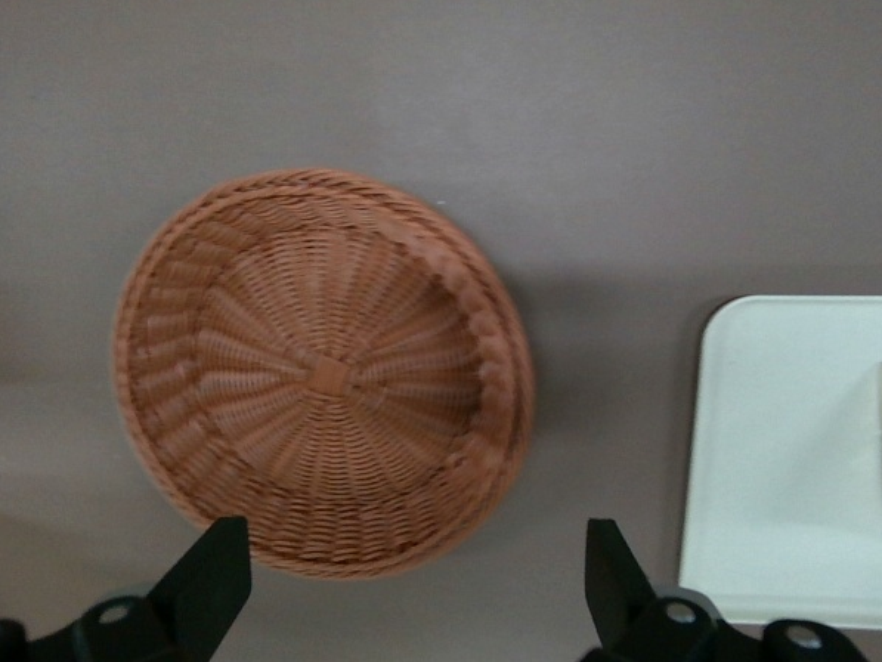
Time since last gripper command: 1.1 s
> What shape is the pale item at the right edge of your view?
It looks like a rectangle with rounded corners, partly cut off by the edge of the view.
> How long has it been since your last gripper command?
1.1 seconds
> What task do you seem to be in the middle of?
I seem to be positioning my open gripper over a table with containers on it, though nothing is being held yet.
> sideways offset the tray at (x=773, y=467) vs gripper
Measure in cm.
right: 24.7
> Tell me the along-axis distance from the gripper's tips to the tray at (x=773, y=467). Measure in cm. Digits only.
25.6
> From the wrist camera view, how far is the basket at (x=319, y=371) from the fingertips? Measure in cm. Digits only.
28.6
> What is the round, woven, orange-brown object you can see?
A wicker basket
